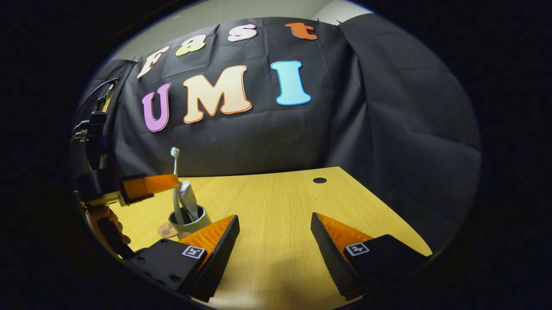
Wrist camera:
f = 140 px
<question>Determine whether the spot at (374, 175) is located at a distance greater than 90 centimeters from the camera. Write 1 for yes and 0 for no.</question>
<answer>0</answer>
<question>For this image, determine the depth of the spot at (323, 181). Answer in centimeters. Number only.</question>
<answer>53.4</answer>
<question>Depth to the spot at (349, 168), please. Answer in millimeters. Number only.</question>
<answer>676</answer>
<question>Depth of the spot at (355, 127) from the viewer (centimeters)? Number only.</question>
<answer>62.5</answer>
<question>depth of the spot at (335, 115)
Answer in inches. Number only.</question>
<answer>25.0</answer>
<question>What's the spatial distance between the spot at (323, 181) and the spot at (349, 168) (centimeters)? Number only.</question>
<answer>25.6</answer>
